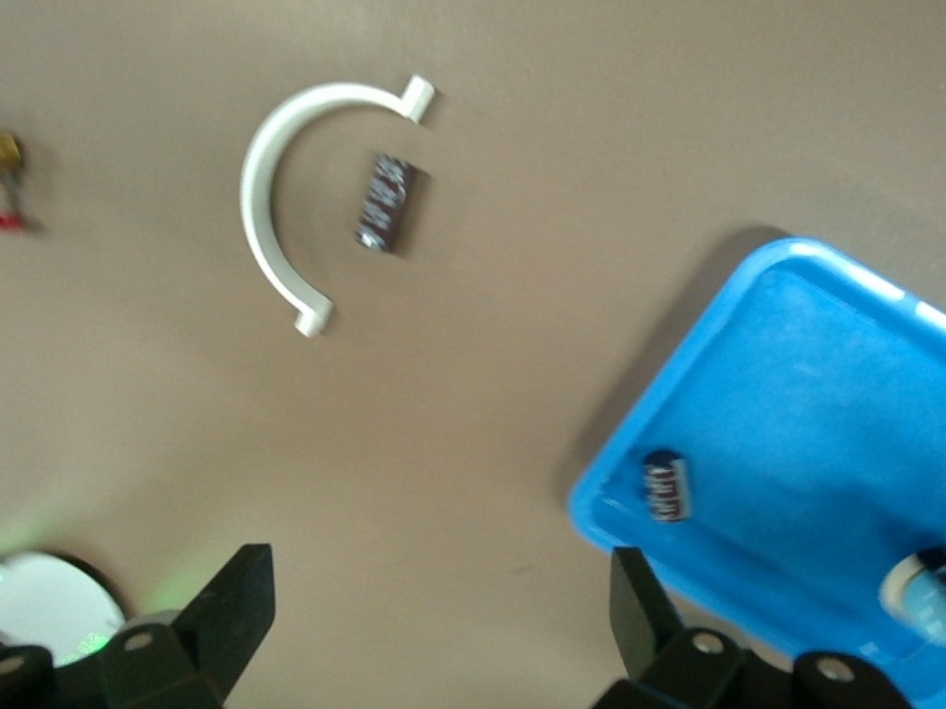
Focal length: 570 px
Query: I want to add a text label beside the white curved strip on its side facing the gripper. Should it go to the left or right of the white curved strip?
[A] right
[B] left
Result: [A]
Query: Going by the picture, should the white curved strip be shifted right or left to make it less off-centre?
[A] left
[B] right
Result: [B]
